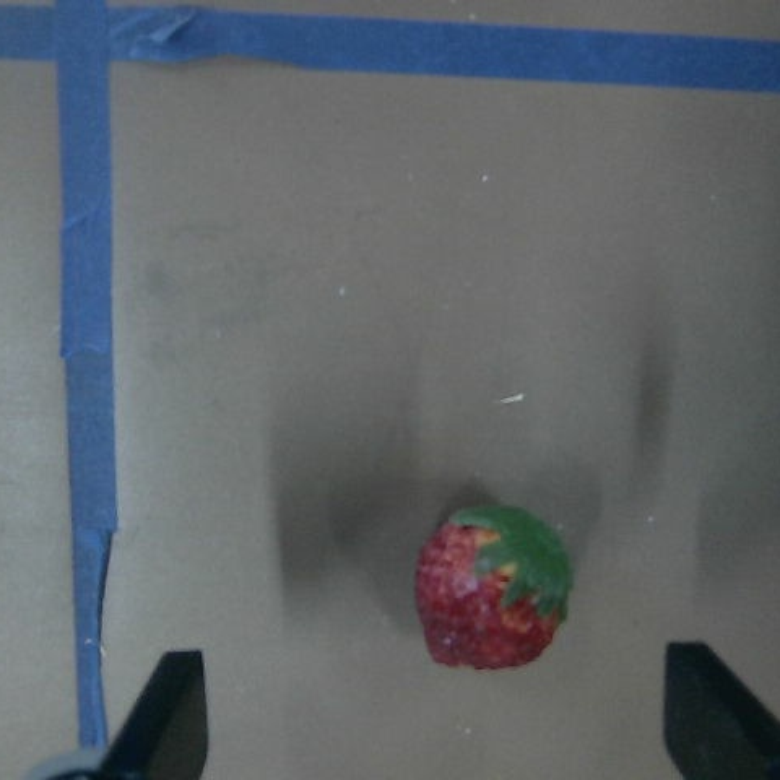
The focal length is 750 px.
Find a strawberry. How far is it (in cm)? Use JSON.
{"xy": [494, 572], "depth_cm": 14.6}
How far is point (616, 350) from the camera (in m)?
0.163
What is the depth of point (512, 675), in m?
0.178
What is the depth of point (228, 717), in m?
0.176
